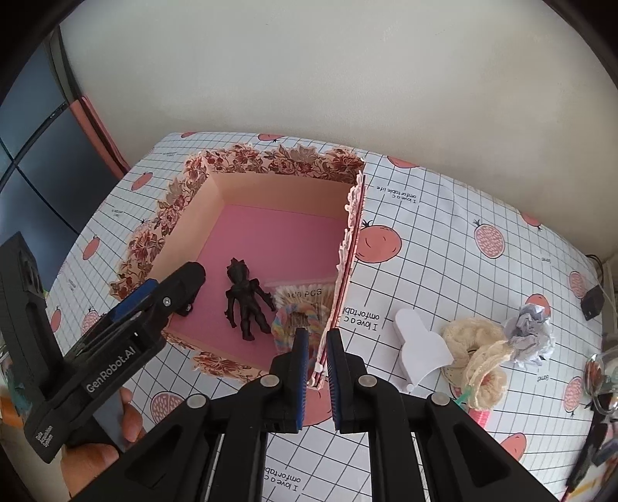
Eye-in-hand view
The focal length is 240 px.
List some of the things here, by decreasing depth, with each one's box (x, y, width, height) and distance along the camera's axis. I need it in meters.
1. pink floral box: [110, 144, 254, 243]; 0.346 m
2. black figurine: [225, 258, 51, 83]; 0.272 m
3. colorful braided ring: [271, 303, 53, 54]; 0.238 m
4. white plastic scoop: [394, 309, 59, 83]; 0.224 m
5. beige scrunchie: [441, 318, 71, 92]; 0.224 m
6. pink plastic object: [468, 408, 23, 21]; 0.177 m

